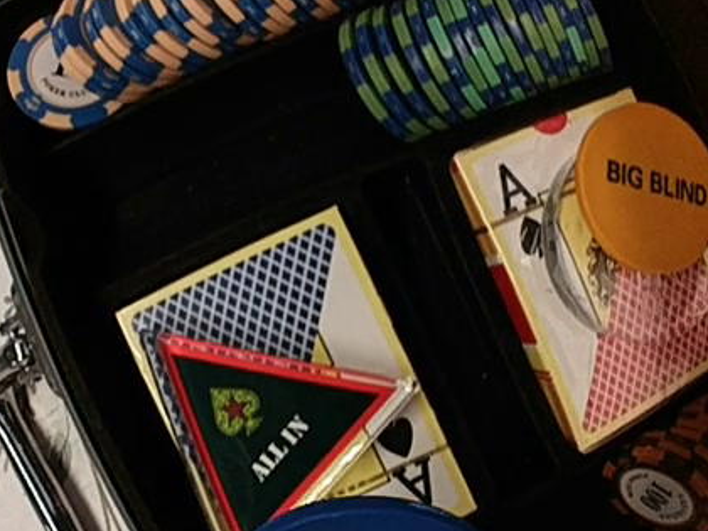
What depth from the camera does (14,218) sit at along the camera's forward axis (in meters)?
0.132

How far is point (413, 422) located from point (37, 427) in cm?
11.8

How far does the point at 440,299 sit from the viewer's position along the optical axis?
0.509ft

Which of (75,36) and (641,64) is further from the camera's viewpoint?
(641,64)

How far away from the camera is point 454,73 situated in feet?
0.461

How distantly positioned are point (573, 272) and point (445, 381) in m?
0.046

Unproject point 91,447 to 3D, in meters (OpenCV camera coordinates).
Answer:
(-0.066, 0.045, 0.129)

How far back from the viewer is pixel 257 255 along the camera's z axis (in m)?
0.145

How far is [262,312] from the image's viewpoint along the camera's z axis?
0.470 feet

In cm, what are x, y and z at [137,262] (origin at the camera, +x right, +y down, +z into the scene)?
(-5.8, -0.2, 14.8)

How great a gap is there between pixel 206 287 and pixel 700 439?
143 millimetres

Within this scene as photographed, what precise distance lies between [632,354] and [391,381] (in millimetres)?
72

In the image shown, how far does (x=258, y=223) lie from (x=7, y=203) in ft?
0.222

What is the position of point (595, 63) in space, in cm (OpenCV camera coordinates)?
(7.0, -6.0, 15.2)

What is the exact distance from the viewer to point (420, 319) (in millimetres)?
153

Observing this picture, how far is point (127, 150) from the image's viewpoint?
152 millimetres

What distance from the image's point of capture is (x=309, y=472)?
0.451ft

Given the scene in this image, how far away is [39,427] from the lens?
15.9cm
